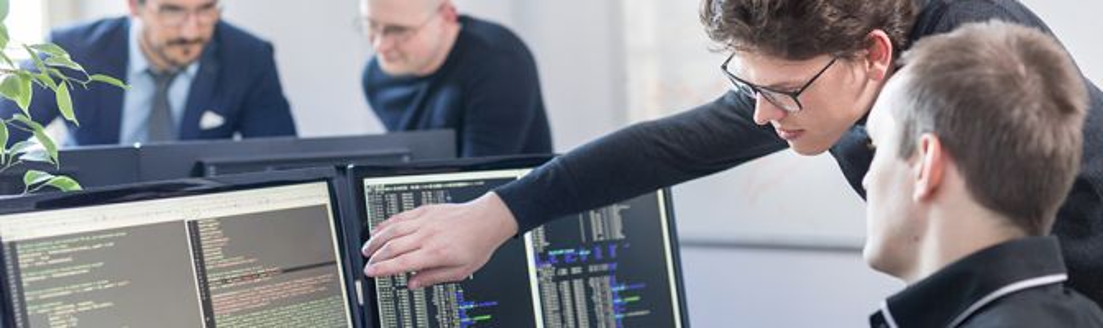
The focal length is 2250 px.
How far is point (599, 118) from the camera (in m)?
5.341
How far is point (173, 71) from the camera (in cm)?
501.0
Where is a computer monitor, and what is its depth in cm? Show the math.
Location: (289, 153)
Edges: (138, 159), (453, 143)
Size in pixels = √((453 - 138)² + (159 - 143)²) = 315 px
True size ≈ 50.0 cm
Distance from the camera = focal length × true size / size in pixels = 2250 × 50.0 / 315 = 357.1 cm
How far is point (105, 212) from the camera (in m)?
2.904
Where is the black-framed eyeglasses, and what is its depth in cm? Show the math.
Location: (772, 94)
Edges: (732, 84), (806, 89)
Size in pixels = √((806 - 732)² + (89 - 84)²) = 74 px
True size ≈ 10.1 cm
Distance from the camera = focal length × true size / size in pixels = 2250 × 10.1 / 74 = 307.1 cm
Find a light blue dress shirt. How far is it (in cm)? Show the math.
Location: (146, 89)
Edges: (140, 22), (143, 141)
Size in pixels = √((143 - 140)² + (141 - 22)²) = 119 px
True size ≈ 26.5 cm
Distance from the camera = focal length × true size / size in pixels = 2250 × 26.5 / 119 = 501.1 cm
